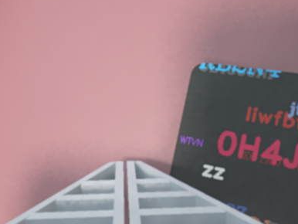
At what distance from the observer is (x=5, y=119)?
0.110m

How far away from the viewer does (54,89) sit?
0.107 meters

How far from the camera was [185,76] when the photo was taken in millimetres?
96

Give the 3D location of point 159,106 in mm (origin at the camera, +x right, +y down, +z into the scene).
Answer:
(3, -1, 96)

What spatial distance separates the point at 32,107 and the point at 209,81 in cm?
5.3

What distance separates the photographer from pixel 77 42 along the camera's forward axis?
0.354 ft

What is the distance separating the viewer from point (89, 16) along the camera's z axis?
0.355ft

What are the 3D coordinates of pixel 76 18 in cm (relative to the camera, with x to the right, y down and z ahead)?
(-2.2, -2.8, 10.9)

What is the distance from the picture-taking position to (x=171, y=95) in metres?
0.096

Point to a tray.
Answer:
(90, 72)

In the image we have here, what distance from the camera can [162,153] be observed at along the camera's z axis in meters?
0.094

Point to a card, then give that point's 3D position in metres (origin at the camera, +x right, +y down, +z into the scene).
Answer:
(289,155), at (0.032, 0.010, 0.084)

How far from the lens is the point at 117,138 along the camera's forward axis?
98 mm
